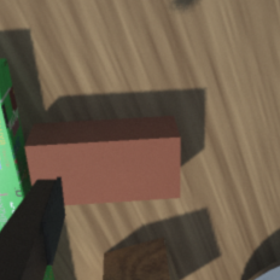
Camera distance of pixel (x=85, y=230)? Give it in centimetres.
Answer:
about 26.3 centimetres
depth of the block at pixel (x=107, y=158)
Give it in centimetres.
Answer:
about 21.1 centimetres
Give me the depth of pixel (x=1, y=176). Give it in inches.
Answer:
about 8.5 inches
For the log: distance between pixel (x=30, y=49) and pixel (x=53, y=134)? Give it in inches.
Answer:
about 1.7 inches
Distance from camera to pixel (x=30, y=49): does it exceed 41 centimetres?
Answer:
no
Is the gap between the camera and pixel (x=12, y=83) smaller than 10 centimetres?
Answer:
no
